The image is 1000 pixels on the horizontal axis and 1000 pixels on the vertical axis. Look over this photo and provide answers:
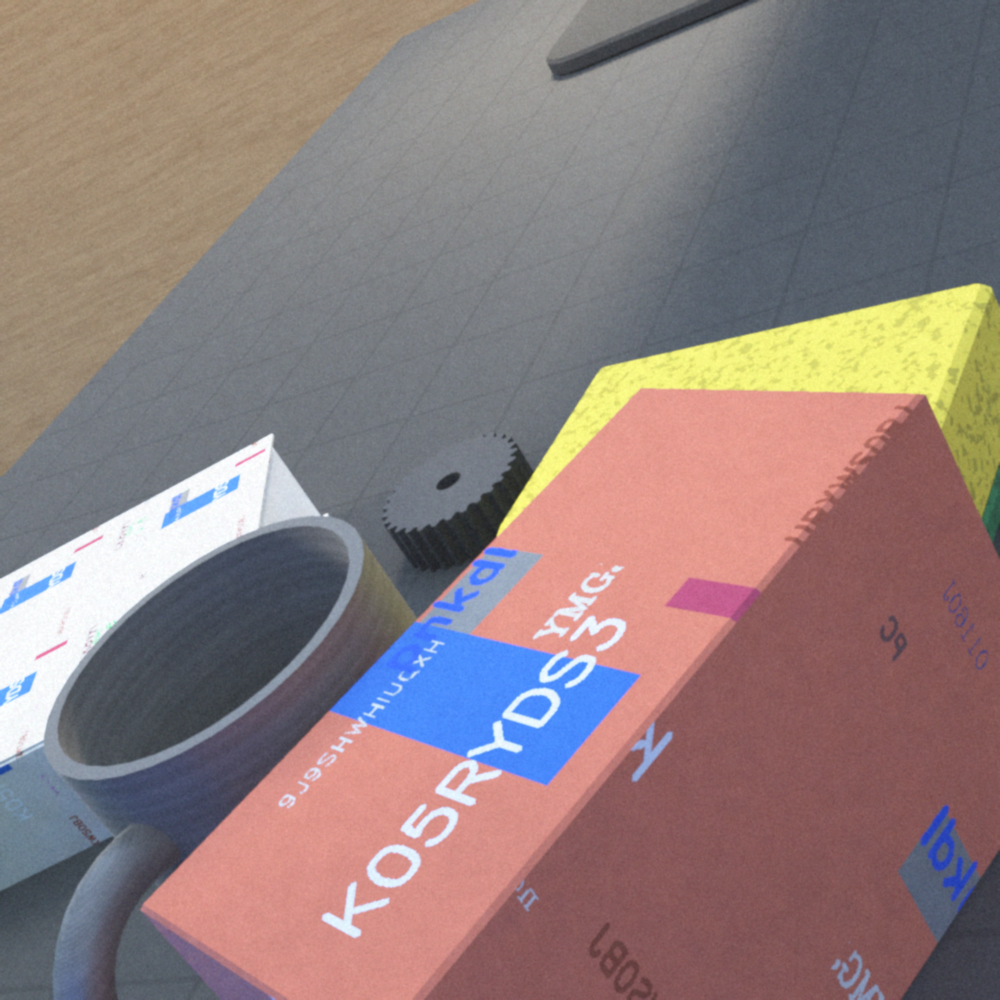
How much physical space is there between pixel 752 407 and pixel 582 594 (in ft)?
0.15

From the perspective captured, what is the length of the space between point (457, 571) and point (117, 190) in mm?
3398

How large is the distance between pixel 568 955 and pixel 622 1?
0.71 metres

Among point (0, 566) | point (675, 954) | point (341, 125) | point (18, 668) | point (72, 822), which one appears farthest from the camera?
point (341, 125)

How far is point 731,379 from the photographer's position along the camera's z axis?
365mm

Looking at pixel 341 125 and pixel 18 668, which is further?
pixel 341 125

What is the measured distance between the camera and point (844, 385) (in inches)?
13.23

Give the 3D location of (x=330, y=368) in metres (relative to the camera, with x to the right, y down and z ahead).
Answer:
(-0.069, -0.053, 0.619)

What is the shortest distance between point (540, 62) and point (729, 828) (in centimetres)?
69.6

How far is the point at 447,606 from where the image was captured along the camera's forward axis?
0.26m

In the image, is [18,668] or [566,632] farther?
[18,668]

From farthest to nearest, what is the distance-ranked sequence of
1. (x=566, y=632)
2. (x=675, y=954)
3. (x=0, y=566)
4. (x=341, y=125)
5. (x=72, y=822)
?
(x=341, y=125) > (x=0, y=566) > (x=72, y=822) > (x=566, y=632) > (x=675, y=954)

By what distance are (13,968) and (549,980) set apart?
0.23 m

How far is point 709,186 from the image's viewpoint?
570mm

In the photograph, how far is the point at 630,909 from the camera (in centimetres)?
20.5

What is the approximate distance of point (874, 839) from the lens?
0.24 m

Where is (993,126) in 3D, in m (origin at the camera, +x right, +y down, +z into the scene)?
(0.158, -0.119, 0.488)

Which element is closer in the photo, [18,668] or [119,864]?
[119,864]

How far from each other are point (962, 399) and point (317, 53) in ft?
10.62

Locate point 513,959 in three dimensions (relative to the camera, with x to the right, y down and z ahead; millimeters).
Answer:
(2, 58, 193)

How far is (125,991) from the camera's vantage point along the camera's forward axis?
35.0 cm

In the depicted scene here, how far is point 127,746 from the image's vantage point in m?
0.30

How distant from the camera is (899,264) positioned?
445mm
